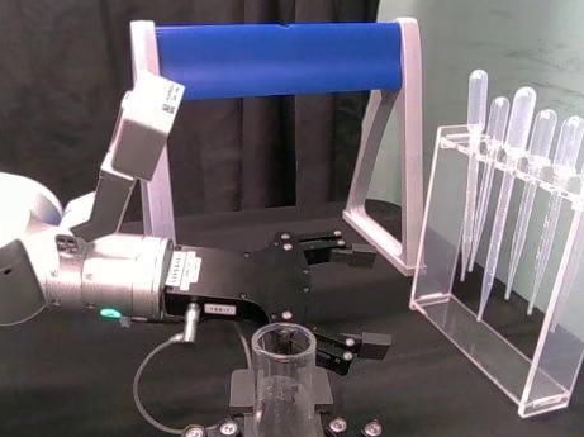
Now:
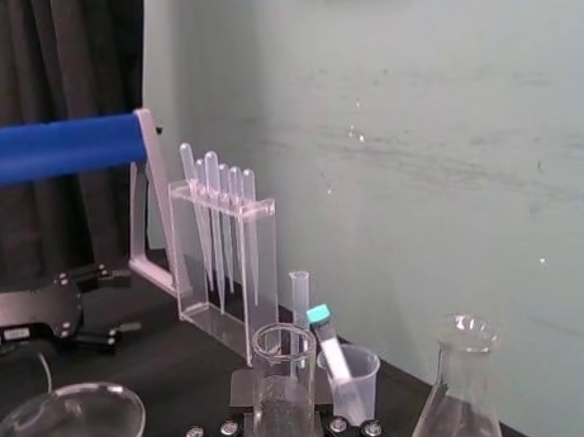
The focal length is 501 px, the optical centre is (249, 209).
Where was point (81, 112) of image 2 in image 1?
[312, 20]
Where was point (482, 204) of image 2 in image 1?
out of view
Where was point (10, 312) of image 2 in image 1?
[216, 278]
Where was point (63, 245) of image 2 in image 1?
[264, 173]
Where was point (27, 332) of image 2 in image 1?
[233, 310]
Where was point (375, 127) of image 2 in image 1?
out of view
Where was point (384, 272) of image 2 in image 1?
out of view
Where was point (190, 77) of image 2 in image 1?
out of view
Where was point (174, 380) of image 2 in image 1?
[404, 405]
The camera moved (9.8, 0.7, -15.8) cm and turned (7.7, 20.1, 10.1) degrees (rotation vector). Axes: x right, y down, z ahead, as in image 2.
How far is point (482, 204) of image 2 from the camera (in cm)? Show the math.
In image 1: out of view, so can't triangulate
Depth by eye ≈ 71.2 cm
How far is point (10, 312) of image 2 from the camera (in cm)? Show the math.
In image 1: (216, 278)
Lens distortion: small
With the camera's turn undone = (216, 278) rotated by (-7.7, -20.1, -10.1) degrees = (45, 380)
Disparity in y = 380 - 312 = 68 px
Pixels from centre = 380 - 209 = 171 px
Depth = (focal length * move down - pixels from centre * move ahead) / disparity = (501 * 0.7 - 171 * (-15.8)) / 68 = (350.7 - (-2701.8)) / 68 = 3052.5 / 68 = 44.9 cm
